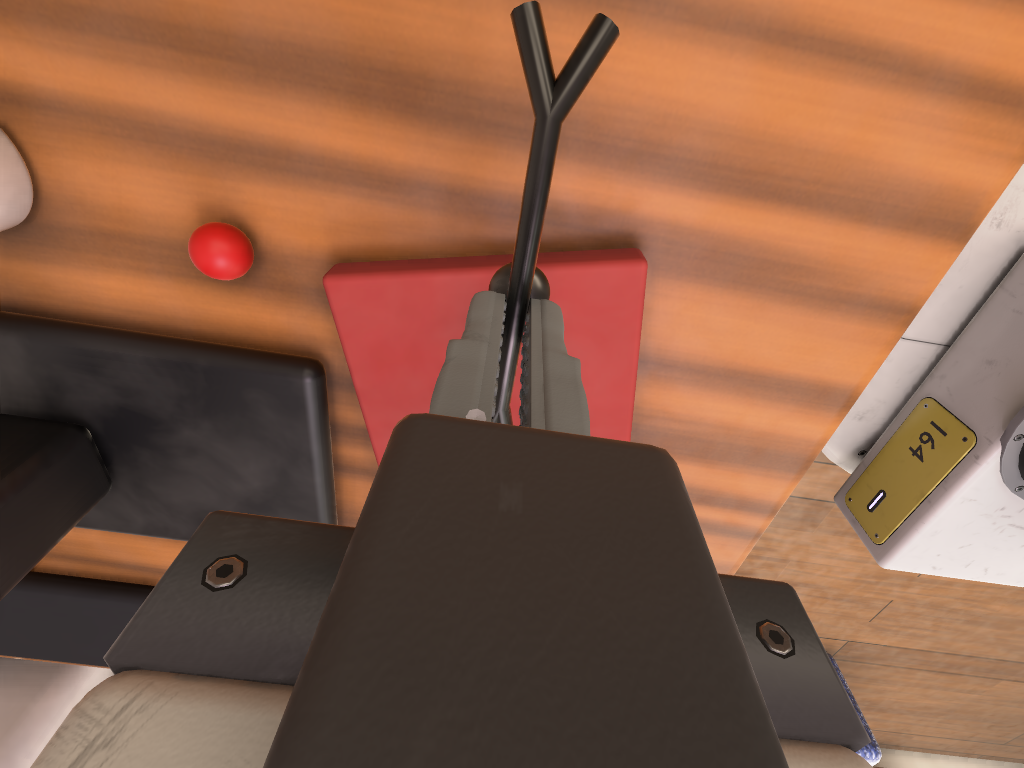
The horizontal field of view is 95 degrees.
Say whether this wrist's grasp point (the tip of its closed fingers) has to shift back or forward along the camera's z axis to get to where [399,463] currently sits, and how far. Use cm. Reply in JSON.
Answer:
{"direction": "back", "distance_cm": 12.3}

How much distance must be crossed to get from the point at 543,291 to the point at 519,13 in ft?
0.250

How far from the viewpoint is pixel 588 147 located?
21.4 cm

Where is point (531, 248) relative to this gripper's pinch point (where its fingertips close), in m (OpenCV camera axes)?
(0.005, -0.019, -0.019)

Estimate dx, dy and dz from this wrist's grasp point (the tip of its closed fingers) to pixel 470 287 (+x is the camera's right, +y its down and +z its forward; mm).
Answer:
(-21, -24, 64)

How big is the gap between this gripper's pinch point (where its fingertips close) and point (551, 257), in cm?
7.7

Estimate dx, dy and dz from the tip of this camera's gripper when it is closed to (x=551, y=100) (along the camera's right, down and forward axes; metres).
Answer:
(0.010, -0.053, -0.040)

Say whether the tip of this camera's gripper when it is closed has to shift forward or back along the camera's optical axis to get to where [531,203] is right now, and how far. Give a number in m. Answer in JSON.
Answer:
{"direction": "back", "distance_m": 0.027}

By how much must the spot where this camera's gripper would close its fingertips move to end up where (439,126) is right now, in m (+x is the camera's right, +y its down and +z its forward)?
(-0.034, -0.092, 0.045)

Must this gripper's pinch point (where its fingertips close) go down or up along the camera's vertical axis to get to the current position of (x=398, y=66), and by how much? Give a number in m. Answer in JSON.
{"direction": "up", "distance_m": 0.111}

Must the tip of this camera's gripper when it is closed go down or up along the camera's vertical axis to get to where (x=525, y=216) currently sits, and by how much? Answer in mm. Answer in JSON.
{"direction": "up", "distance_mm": 27}

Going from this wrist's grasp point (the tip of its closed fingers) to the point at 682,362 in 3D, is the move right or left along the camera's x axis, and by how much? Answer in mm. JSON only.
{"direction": "right", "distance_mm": 99}

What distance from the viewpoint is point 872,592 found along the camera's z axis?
5.377 feet

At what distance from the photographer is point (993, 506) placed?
346 millimetres

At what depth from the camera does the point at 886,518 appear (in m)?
0.390

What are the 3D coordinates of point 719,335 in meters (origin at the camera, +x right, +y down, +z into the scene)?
(0.117, -0.027, 0.265)

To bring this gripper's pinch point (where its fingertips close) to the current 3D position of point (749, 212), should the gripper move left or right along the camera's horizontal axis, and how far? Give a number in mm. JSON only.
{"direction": "right", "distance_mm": 114}

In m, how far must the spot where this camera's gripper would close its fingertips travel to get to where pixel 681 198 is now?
0.118

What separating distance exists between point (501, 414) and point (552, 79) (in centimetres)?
11.1
